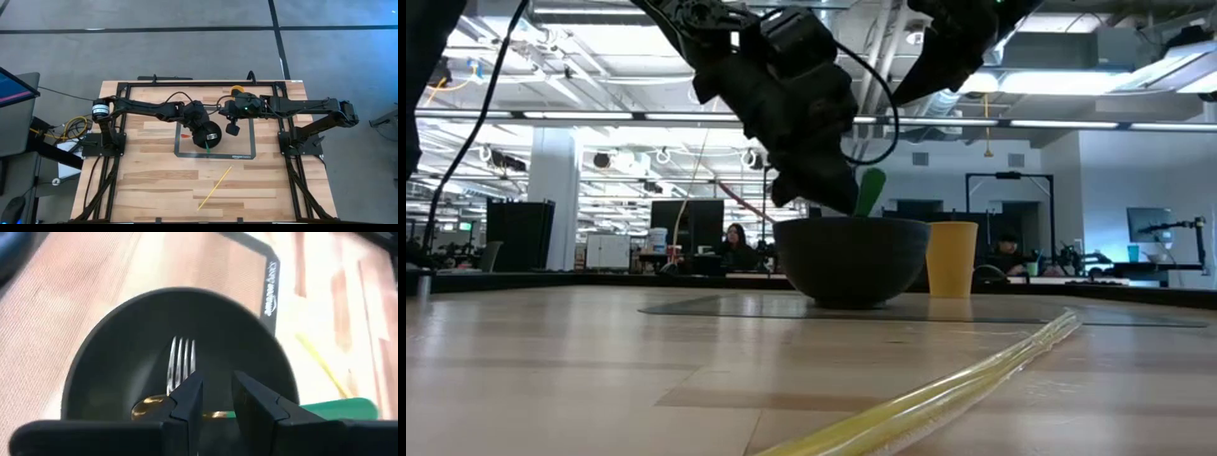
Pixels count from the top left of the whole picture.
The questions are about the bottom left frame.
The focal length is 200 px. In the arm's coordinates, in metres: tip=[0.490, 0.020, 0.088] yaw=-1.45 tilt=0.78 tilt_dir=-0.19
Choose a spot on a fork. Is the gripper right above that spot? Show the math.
Fork: at (180, 364)
Going straight down, the gripper lands at: (182, 401)
Offset right in the image ≈ -0.009 m
Offset up in the image ≈ 0.028 m
Image right, in the arm's axes = (cos(yaw), sin(yaw)) = (cos(-1.45), sin(-1.45)) = (0.121, -0.993)
Image up, in the arm's axes = (-sin(yaw), cos(yaw)) = (0.993, 0.121)
Move = offset right * image right + offset up * image up = -0.009 * (0.121, -0.993) + 0.028 * (0.993, 0.121) = (0.027, 0.012) m
New position = tip + move = (0.490, 0.020) + (0.027, 0.012) = (0.517, 0.032) m
Length of the move = sqrt(0.027^2 + 0.012^2) = 0.030 m
Lined up (within 0.02 m)? 0.030 >= 0.02, so no
